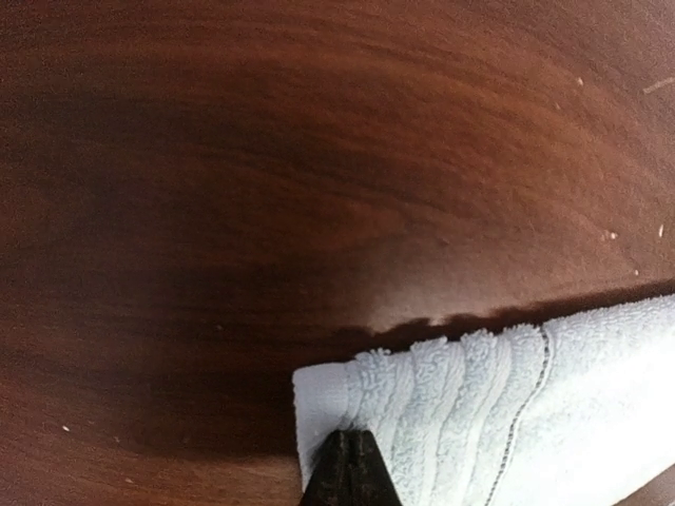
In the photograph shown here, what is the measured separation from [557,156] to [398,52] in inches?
2.08

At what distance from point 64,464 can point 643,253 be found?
0.742 feet

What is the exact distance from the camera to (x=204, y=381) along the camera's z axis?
8.5 centimetres

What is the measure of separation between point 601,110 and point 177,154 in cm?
12.0

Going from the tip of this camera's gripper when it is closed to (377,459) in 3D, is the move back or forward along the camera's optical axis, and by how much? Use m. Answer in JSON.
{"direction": "back", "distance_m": 0.018}

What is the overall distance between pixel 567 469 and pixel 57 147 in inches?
8.19

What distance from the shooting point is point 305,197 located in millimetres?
77

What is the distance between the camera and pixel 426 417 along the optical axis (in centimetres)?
9.3

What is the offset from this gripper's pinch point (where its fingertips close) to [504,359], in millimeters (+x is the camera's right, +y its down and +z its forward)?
(45, -25, 0)

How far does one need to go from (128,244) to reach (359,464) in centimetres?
7.5

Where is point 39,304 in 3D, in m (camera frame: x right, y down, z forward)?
(-0.083, 0.011, 0.071)

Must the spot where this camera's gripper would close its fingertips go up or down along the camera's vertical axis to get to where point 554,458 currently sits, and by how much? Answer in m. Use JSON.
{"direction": "down", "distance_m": 0.025}

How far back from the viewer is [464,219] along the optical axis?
85 millimetres

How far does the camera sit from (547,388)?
0.319 ft

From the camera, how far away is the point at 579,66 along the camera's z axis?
0.079m

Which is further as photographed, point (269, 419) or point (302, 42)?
point (269, 419)

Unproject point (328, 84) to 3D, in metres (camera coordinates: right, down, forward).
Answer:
(-0.004, -0.039, 0.071)

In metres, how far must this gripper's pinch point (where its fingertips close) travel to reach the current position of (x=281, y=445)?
0.020

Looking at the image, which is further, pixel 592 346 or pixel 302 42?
pixel 592 346

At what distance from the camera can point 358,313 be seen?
0.284 feet

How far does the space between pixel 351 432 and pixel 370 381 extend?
0.016m

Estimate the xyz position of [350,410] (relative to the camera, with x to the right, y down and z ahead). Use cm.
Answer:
(0.1, 3.9, 8.8)

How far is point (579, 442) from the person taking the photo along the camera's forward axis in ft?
0.364

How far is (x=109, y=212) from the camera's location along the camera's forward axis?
0.070 m
